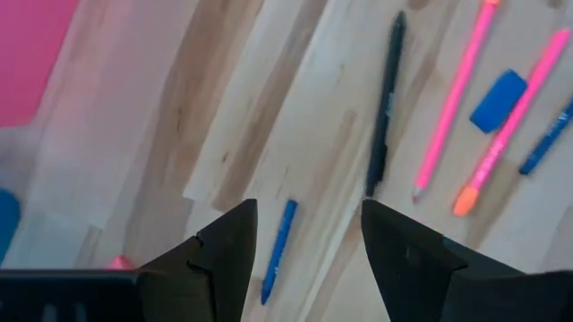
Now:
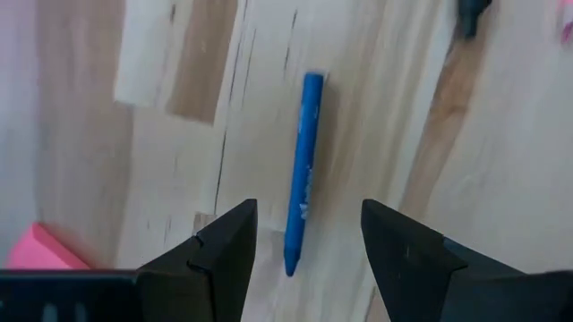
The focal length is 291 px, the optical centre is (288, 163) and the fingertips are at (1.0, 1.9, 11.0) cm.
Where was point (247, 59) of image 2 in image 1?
[259, 186]
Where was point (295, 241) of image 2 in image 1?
[269, 285]
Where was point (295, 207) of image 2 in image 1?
[272, 268]
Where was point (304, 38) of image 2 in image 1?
[290, 181]
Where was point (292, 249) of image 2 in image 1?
[266, 289]
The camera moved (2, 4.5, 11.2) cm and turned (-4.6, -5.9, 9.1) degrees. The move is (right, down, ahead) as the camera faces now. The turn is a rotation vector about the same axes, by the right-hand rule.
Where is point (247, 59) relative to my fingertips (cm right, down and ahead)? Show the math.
In image 1: (259, 186)
Lens distortion: small
Without the rotation = (259, 186) rotated by (4.6, 5.9, -9.1) degrees = (291, 165)
Disparity in y = 165 - 59 = 106 px
Pixels from centre = 165 - 163 = 2 px
Depth = (focal length * move down - pixels from centre * move ahead) / disparity = (291 * 4.5 - 2 * 11.2) / 106 = (1309.5 - 22.4) / 106 = 1287.1 / 106 = 12.1 cm
Right of the camera = (x - centre x) * depth / focal length = (247 - 288) * 12.1 / 291 = -1.7 cm
Down from the camera = (y - centre y) * depth / focal length = (59 - 163) * 12.1 / 291 = -4.3 cm
Offset = (right, down, depth) - fingertips = (-1.7, -4.3, 12.1) - (1.0, 1.9, 11.0) = (-2.7, -6.2, 1.1) cm
Would the fingertips close on that exact spot? no
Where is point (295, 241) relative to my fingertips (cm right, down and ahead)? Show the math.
In image 1: (269, 285)
Lens distortion: small, but there's too little parallax to triangulate reliably
Estimated depth: about 12.7 cm
Right of the camera = (x - centre x) * depth / focal length = (295 - 288) * 12.7 / 291 = 0.3 cm
Down from the camera = (y - centre y) * depth / focal length = (241 - 163) * 12.7 / 291 = 3.4 cm
Offset = (right, down, depth) - fingertips = (0.3, 3.4, 12.7) - (1.0, 1.9, 11.0) = (-0.7, 1.5, 1.7) cm
Would the fingertips close on that exact spot? no
